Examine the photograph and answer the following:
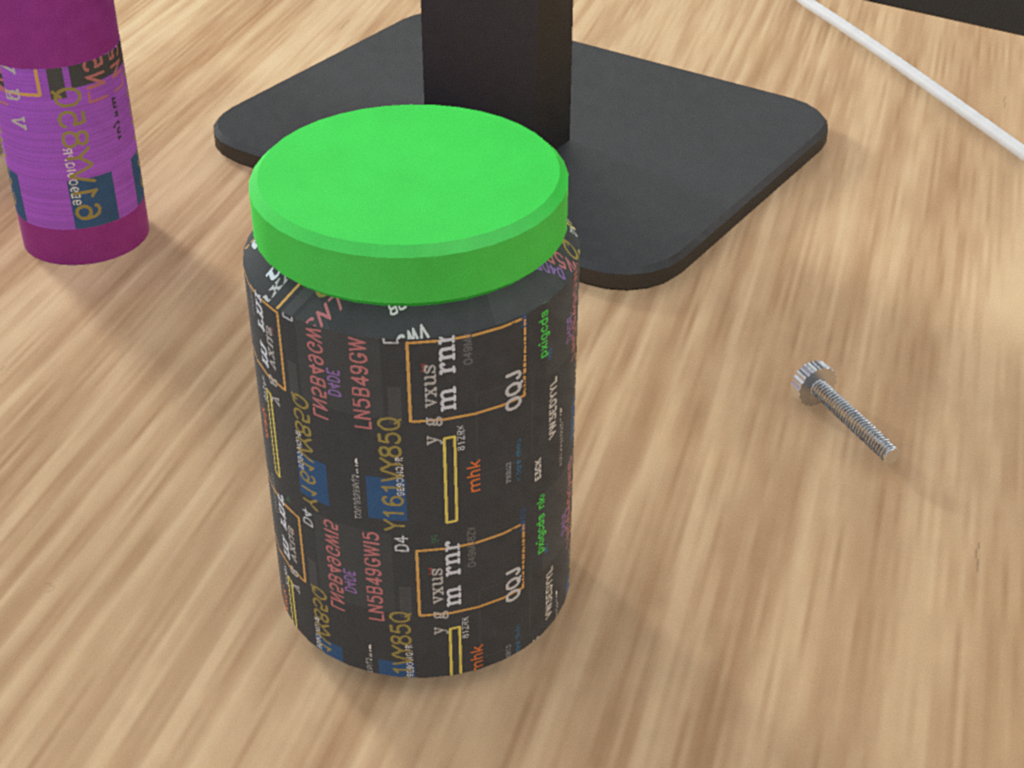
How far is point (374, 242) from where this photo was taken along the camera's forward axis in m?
0.31

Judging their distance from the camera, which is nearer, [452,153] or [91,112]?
[452,153]

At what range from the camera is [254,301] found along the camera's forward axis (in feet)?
1.11

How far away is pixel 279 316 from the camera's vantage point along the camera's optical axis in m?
0.33

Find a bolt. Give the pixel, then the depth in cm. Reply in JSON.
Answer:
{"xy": [821, 389], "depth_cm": 47.4}

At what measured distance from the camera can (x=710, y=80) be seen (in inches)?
26.14

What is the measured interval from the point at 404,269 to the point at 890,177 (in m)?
0.35

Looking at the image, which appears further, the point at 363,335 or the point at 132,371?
the point at 132,371

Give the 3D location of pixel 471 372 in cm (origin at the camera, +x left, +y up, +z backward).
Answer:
(0.9, 0.2, -32.8)

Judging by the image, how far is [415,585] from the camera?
14.18 inches

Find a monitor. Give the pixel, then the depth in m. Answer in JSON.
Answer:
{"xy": [619, 134], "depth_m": 0.620}

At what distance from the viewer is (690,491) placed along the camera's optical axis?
0.45 meters

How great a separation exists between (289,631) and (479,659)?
5.5cm

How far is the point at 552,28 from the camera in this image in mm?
575

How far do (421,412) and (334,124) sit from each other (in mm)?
77

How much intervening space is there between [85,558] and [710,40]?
1.407 feet

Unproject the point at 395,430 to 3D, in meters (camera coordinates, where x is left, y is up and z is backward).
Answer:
(0.026, -0.010, -0.334)

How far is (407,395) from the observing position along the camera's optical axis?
0.33 m

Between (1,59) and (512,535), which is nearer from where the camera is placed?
(512,535)
